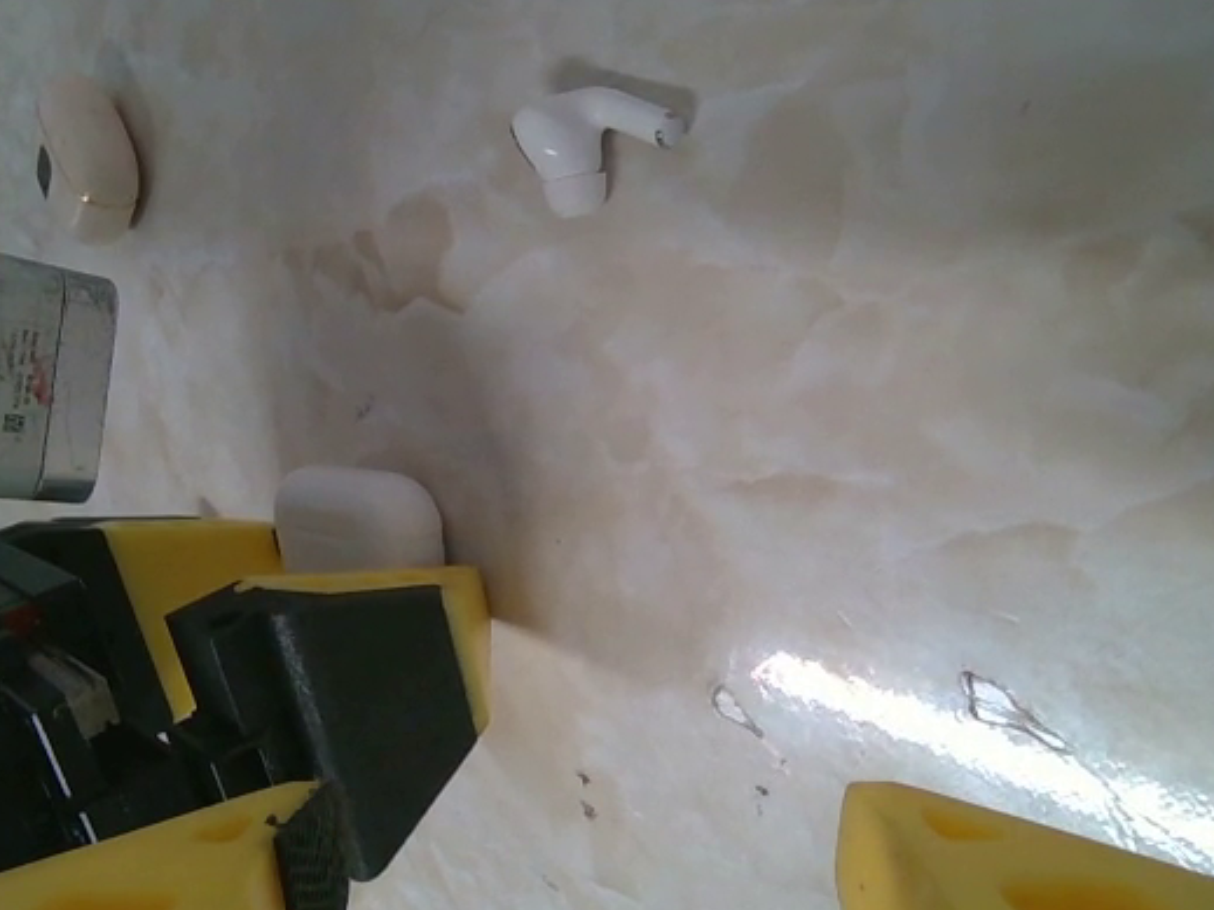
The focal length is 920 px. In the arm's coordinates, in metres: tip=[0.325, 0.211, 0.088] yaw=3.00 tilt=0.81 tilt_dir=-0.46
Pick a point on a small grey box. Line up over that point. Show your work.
Small grey box: at (19, 380)
Going straight down, the gripper lands at: (928, 622)
Gap right in the image ≈ -0.126 m
Gap up in the image ≈ 0.038 m
Image right, in the arm's axes = (cos(yaw), sin(yaw)) = (cos(3.00), sin(3.00)) = (-0.990, 0.141)
Image up, in the arm's axes = (-sin(yaw), cos(yaw)) = (-0.141, -0.990)
Move = gap right × image right + gap up × image up = -0.126 × (-0.990, 0.141) + 0.038 × (-0.141, -0.990) = (0.119, -0.055) m
New position = tip + move = (0.325, 0.211) + (0.119, -0.055) = (0.444, 0.156) m
Distance to move = √(0.119² + (-0.055)²) = 0.131 m
Lined up before moving (within 0.02 m)? 0.131 ≥ 0.02, so no
